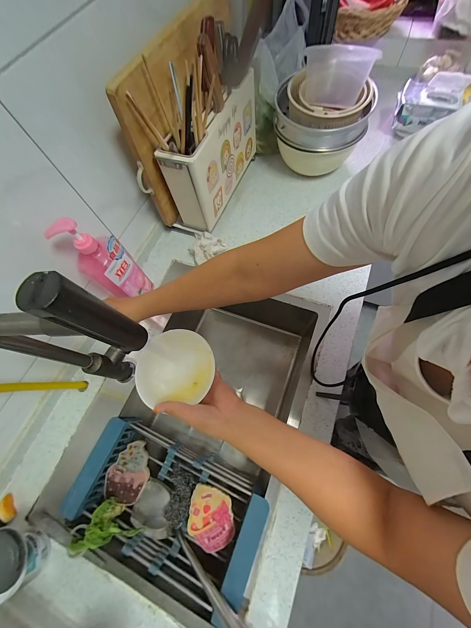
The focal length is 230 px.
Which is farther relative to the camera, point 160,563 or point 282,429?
point 160,563

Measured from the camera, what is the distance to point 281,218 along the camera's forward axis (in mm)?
700

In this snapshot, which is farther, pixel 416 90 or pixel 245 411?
pixel 416 90

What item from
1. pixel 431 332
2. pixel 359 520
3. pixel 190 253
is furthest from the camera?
pixel 190 253

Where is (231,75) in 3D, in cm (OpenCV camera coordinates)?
(-1.0, -60.6, 59.0)

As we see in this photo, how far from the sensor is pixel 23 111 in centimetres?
42.5

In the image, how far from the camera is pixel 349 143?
0.612m

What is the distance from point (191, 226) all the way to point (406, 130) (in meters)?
0.766

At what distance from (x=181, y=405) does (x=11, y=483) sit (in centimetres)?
48.2

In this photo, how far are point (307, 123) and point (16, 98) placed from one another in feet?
1.961

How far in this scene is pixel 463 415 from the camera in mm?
182

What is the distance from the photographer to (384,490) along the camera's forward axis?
255 mm

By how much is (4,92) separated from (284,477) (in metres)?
0.746

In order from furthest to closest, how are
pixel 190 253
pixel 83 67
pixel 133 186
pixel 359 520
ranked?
pixel 190 253 > pixel 133 186 > pixel 83 67 > pixel 359 520

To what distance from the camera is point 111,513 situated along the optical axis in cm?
48.9

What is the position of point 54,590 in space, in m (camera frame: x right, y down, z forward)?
(-0.324, 0.494, 0.415)

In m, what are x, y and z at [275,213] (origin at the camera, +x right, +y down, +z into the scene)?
(0.123, -0.307, 0.707)

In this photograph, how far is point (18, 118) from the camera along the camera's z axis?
0.435m

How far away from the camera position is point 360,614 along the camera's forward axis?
3.258ft

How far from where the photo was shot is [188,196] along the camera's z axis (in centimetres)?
55.9

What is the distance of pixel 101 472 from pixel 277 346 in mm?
544

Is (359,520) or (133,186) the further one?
(133,186)

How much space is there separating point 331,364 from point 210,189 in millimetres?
502
